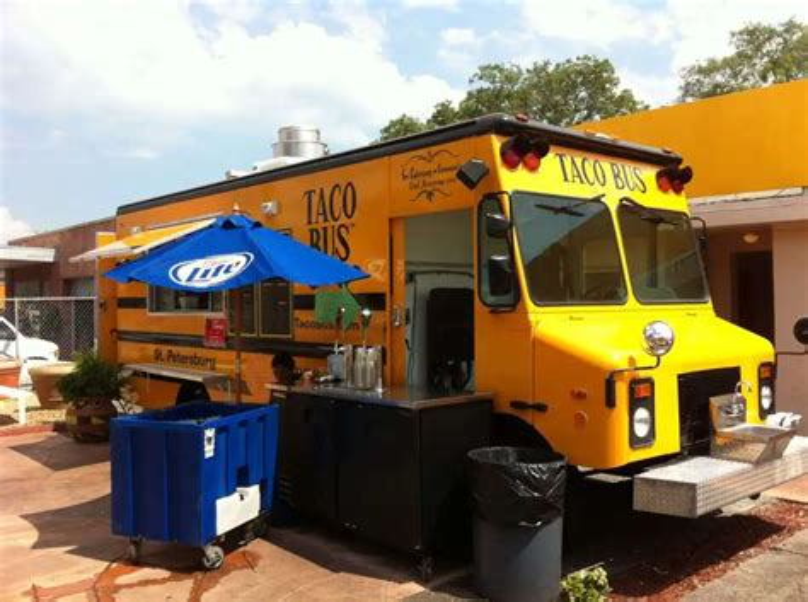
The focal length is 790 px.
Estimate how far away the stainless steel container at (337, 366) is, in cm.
599.2
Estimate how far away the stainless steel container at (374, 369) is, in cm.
561.7
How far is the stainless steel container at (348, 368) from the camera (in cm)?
580.1
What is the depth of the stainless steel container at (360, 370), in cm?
564.1
